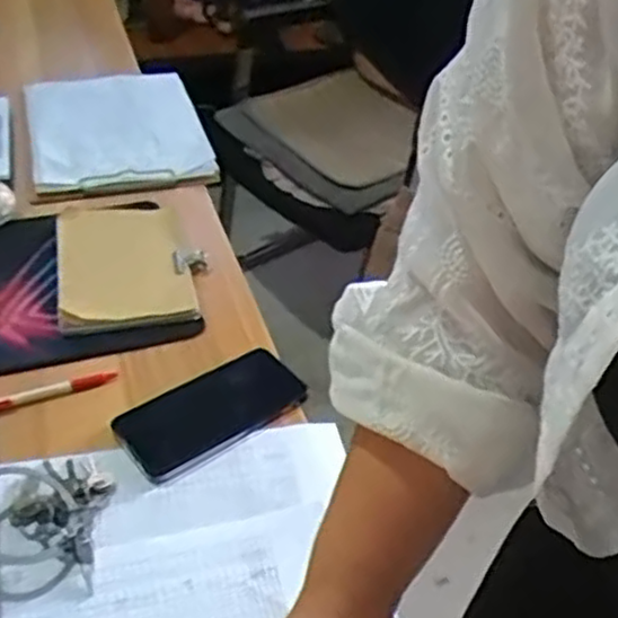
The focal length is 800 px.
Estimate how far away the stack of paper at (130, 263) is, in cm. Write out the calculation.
Edge pixels: (56, 264), (206, 264)
Real size across the line of sight: about 15.6 cm
Size in the image = 206 - 56 = 150 px
Distance = focal length * real size / size in the image = 800 * 15.6 / 150 = 83.2 cm
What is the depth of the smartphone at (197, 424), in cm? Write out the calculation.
Edge pixels: (131, 455), (289, 368)
Real size across the line of sight: about 15.5 cm
Size in the image = sqrt((289 - 131)^2 + (455 - 368)^2) = 180 px
Distance = focal length * real size / size in the image = 800 * 15.5 / 180 = 68.9 cm
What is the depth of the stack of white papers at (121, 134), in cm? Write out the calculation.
Edge pixels: (30, 148), (204, 130)
Real size across the line of sight: about 23.1 cm
Size in the image = sqrt((204 - 30)^2 + (148 - 130)^2) = 175 px
Distance = focal length * real size / size in the image = 800 * 23.1 / 175 = 105.6 cm
